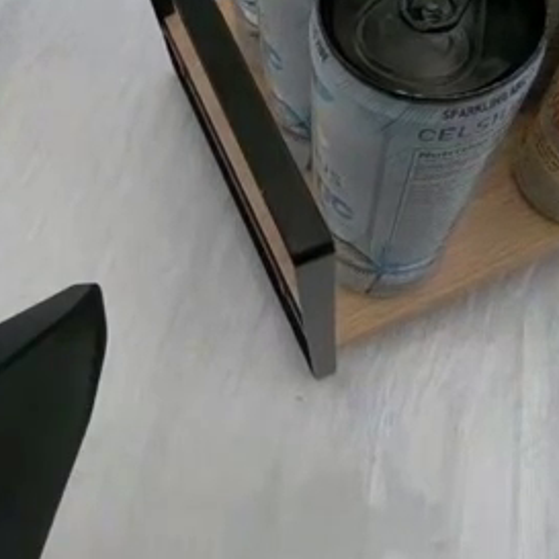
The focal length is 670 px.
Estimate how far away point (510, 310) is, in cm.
32.7
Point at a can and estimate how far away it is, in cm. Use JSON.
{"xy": [431, 13], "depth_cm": 15.7}
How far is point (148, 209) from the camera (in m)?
0.36
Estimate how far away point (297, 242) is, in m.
0.16
